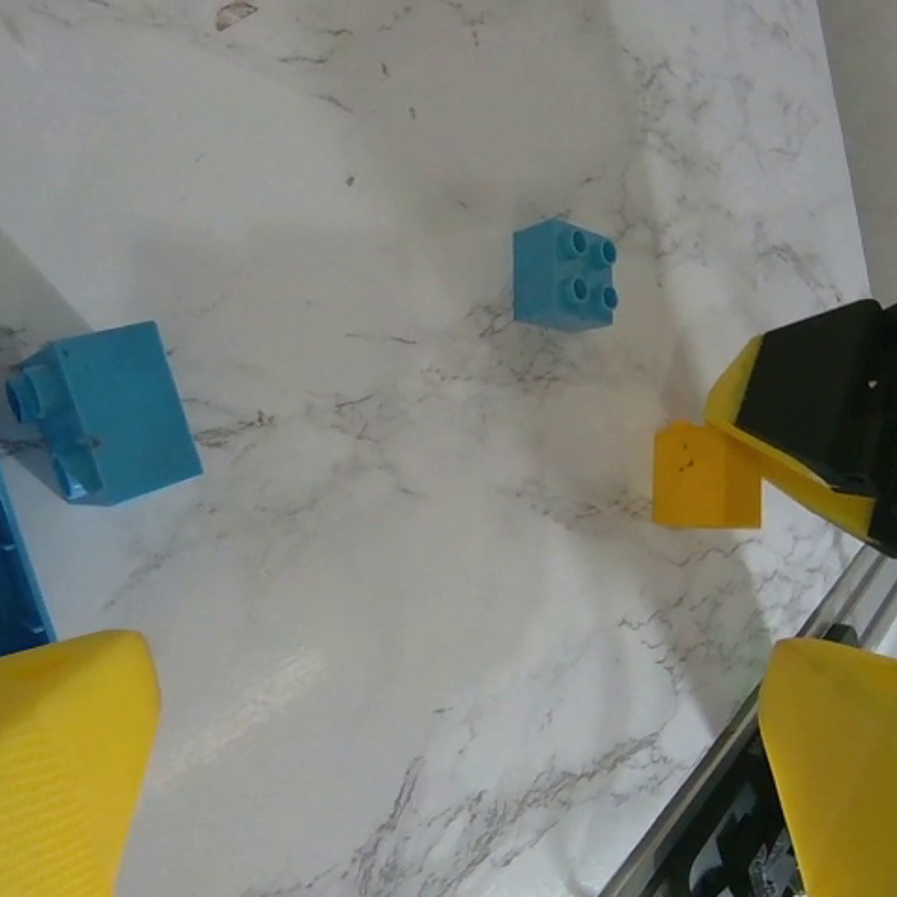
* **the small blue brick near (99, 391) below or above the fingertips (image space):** Above.
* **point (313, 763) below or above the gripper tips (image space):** Below.
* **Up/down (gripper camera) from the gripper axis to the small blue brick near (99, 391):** Up.
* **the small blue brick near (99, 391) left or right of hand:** Left.
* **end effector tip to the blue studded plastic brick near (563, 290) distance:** 0.17 m.
